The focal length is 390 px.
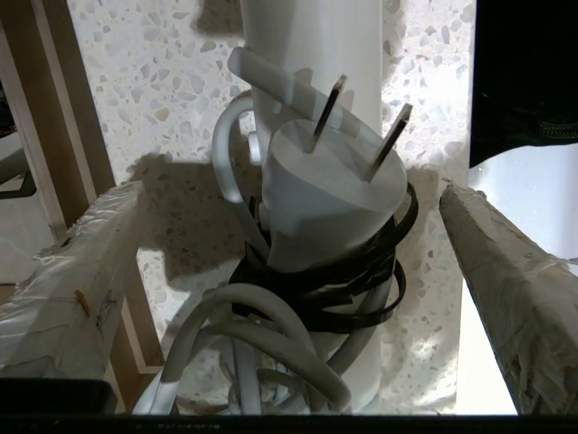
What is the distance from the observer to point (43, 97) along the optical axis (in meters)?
0.50

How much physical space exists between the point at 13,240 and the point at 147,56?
924 millimetres

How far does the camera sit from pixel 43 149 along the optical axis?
0.50m

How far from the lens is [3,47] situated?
18.01 inches

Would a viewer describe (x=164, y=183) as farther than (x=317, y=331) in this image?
Yes

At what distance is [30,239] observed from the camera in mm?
849

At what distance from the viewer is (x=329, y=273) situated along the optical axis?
0.11m

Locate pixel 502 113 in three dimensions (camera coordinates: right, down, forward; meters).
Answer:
(0.123, -0.060, 0.233)

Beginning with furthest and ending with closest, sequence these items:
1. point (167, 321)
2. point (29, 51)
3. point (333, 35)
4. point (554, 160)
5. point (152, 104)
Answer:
point (29, 51) → point (554, 160) → point (167, 321) → point (152, 104) → point (333, 35)

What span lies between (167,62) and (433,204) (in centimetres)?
11.5

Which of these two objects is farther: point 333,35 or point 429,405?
point 429,405

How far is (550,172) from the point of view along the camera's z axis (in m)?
0.28

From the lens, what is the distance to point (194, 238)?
159mm

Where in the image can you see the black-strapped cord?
(270, 341)

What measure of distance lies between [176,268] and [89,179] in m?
0.49

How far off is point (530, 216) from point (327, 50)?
0.844ft

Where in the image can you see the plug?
(328, 180)

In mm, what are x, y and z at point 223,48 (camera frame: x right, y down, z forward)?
(-23, -59, 135)

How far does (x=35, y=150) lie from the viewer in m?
0.50
